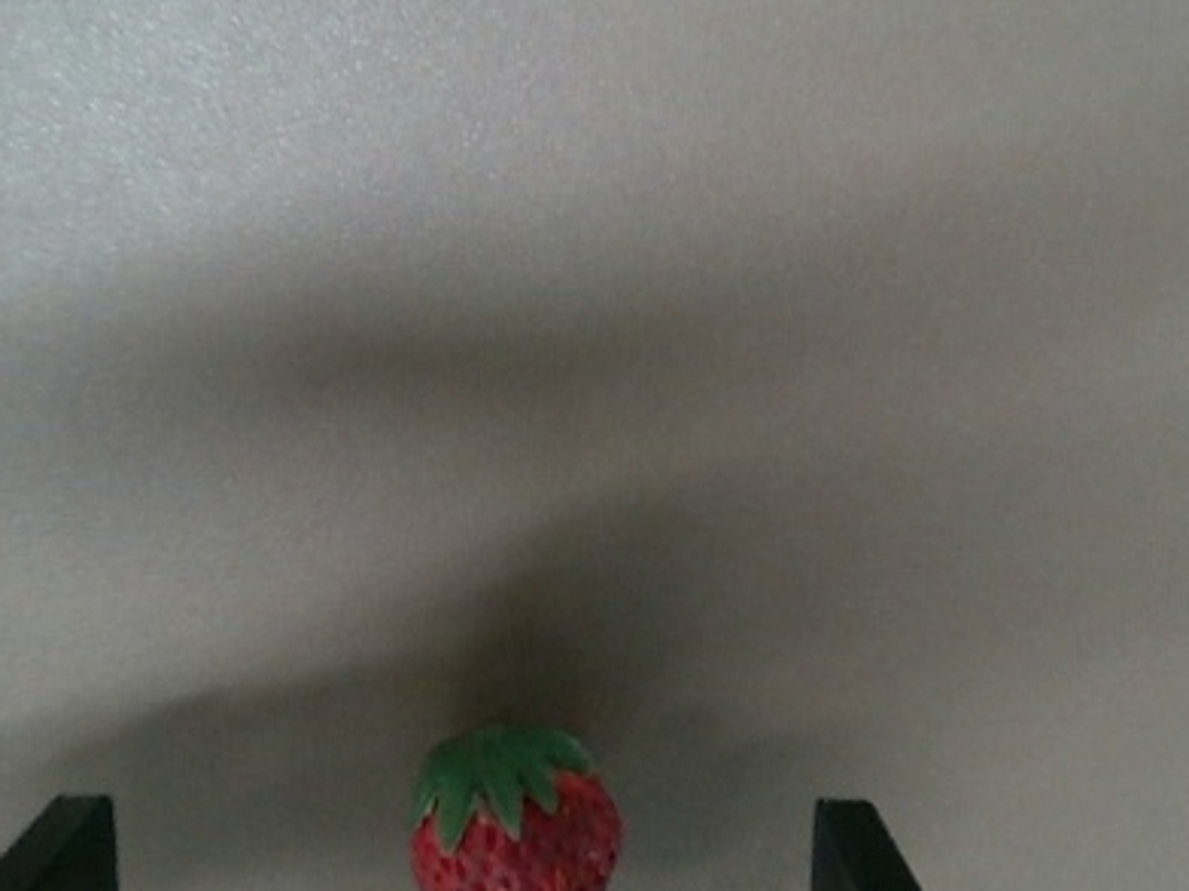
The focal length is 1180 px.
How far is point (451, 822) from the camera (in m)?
0.155
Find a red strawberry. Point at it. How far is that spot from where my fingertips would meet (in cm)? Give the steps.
Where the fingertips would meet: pixel (467, 823), depth ≈ 16.4 cm
Red strawberry: pixel (515, 874), depth ≈ 15.0 cm
Ahead = object depth - fingertip depth = 15.0 - 16.4 = -1.4 cm
Right of the fingertips ≈ 0.7 cm
Down from the fingertips ≈ 0.1 cm
Straight-line distance = √(ahead² + right² + down²) = √((-1.4)² + 0.7² + 0.1²) = 1.6 cm
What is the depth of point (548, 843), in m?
0.152
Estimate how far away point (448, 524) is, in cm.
17.0
